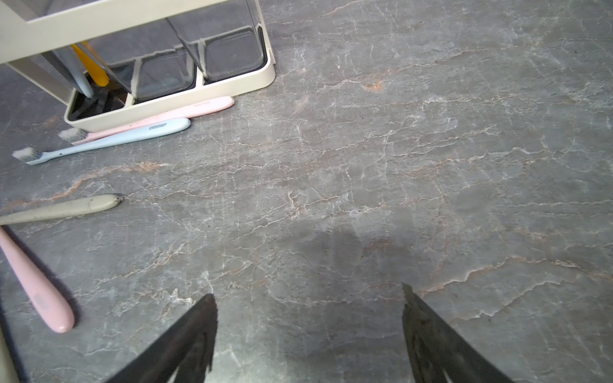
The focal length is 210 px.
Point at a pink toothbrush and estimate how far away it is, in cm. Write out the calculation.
Pixel: (73, 134)
Opposite edges: (62, 138), (233, 103)
Size in pixels = sqrt((233 - 62)**2 + (138 - 103)**2) = 175 px
Physical size ~ 18.5 cm
Distance from the camera = focal length * physical size / size in pixels = 210 * 18.5 / 175 = 22.2 cm
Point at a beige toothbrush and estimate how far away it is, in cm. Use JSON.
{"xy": [94, 204], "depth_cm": 19.6}
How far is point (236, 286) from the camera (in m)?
0.16
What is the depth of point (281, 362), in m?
0.14
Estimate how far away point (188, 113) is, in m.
0.23
